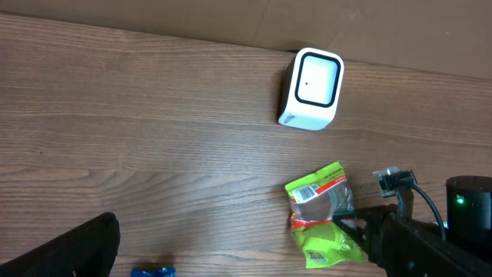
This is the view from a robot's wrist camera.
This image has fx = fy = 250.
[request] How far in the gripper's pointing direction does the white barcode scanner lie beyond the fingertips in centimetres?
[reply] 34.3 cm forward.
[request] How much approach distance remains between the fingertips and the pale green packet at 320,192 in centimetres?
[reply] 26.8 cm or so.
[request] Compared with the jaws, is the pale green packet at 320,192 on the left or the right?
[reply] Confirmed: right.
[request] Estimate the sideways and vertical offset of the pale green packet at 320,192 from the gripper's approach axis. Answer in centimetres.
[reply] You'd move 12.4 cm right and 19.4 cm down.
